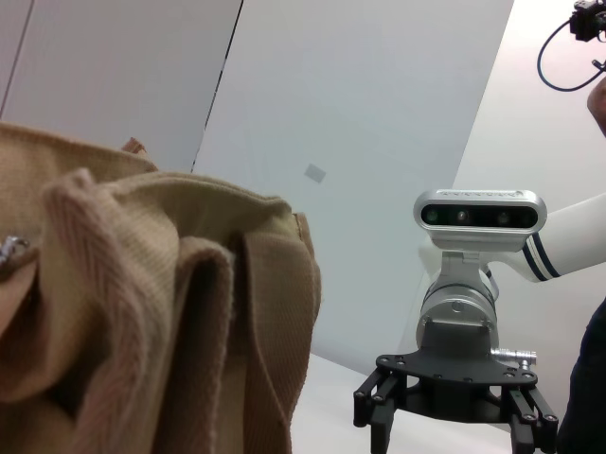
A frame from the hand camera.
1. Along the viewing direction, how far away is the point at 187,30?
Approximately 0.791 meters.
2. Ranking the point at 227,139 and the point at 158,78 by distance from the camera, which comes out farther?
Probably the point at 227,139.
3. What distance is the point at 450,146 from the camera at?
Its depth is about 0.898 meters.
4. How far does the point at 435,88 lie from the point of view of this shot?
Depth: 0.893 meters.
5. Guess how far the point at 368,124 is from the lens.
Roughly 0.906 meters from the viewpoint.
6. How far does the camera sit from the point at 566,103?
Roughly 1.352 meters.
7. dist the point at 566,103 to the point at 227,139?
Roughly 0.864 meters in a straight line.
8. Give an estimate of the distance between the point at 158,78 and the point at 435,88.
About 0.416 meters, straight-line.
